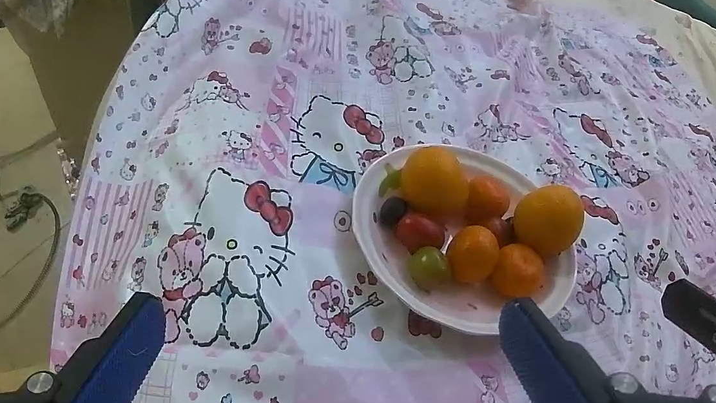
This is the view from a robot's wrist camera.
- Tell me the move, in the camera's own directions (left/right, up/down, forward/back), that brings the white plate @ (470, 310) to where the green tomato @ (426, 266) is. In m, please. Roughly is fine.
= 0.03 left, 0.03 up and 0.01 forward
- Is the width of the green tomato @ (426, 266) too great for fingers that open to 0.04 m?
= No
